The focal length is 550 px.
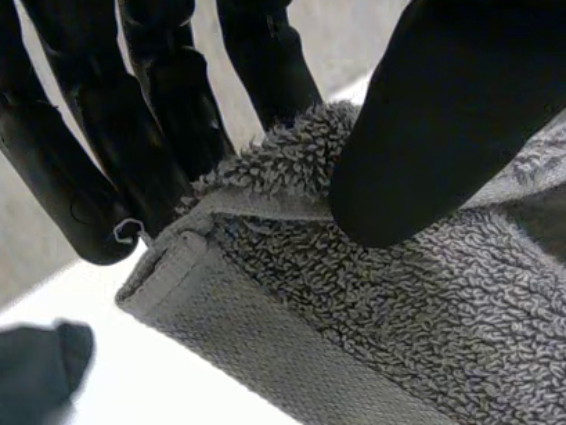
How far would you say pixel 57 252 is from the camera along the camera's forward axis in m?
0.660

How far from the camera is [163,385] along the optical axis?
380 mm

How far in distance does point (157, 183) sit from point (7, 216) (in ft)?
1.898

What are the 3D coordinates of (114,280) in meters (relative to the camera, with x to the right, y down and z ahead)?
(-0.184, 0.074, 0.574)

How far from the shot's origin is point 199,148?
13.9 cm

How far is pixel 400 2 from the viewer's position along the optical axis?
0.893 m

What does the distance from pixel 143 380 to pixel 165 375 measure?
0.020 meters

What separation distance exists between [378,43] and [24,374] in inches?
28.16

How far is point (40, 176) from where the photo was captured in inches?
4.61

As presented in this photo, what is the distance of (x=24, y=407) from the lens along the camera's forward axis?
13.55 inches

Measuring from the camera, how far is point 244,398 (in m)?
0.340

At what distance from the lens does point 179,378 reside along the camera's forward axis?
15.03 inches

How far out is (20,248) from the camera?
2.082ft

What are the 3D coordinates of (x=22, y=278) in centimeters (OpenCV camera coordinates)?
(-32.2, 8.1, 64.1)

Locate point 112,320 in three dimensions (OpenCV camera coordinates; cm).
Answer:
(-16.1, 10.2, 49.5)
